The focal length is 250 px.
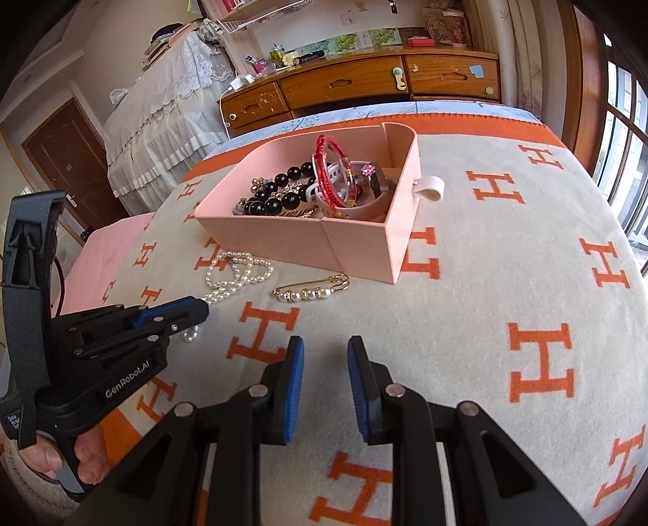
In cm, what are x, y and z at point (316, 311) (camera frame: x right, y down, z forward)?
(-0.5, 2.1, 15.4)

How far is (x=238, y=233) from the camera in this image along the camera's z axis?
18.0 centimetres

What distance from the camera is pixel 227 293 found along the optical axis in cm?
18.8

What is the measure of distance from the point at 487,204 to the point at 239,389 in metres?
0.22

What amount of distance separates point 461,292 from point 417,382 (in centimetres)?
5.9

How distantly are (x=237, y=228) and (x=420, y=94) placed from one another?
0.87m

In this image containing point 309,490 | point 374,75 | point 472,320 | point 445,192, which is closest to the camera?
point 309,490

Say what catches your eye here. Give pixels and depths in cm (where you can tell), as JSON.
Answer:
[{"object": "lace-covered bed", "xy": [162, 117]}, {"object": "pink tray", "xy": [284, 239], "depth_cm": 15.8}]

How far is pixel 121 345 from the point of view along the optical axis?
9.9cm

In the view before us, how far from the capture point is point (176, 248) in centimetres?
26.4

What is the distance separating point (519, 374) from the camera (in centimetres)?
9.2

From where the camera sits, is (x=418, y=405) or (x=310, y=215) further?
(x=310, y=215)

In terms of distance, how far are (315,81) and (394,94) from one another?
0.30m

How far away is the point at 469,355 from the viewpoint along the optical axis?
10.9 centimetres

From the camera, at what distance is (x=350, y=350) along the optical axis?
113 mm

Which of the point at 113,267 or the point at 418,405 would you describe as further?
the point at 113,267

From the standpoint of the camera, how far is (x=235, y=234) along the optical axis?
18.4cm

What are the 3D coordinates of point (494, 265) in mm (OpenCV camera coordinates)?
(108, -9, 131)
